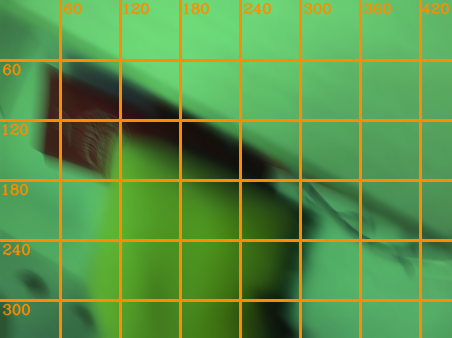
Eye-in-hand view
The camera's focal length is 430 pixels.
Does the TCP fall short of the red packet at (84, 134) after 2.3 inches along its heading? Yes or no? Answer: Yes
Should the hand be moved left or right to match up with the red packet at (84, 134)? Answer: Left
